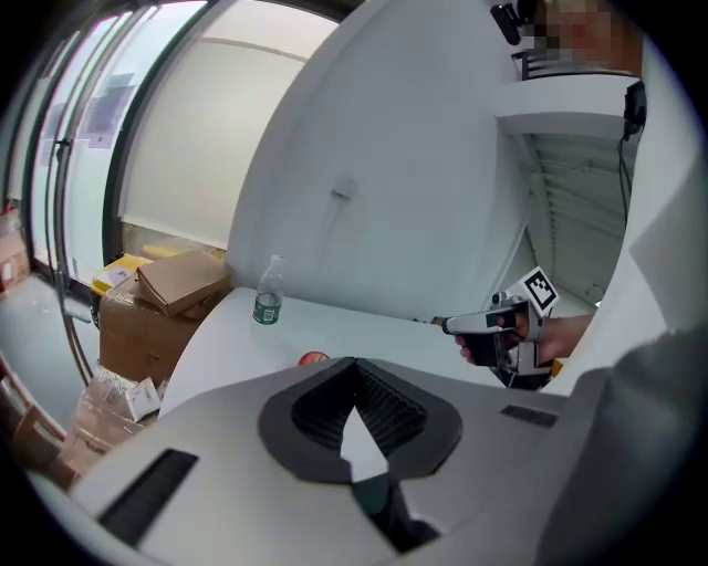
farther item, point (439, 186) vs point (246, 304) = Point (439, 186)
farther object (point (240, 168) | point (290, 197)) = Point (240, 168)
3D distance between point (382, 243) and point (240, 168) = 82.2 cm
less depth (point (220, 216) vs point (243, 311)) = Point (243, 311)
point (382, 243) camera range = 80.0 cm
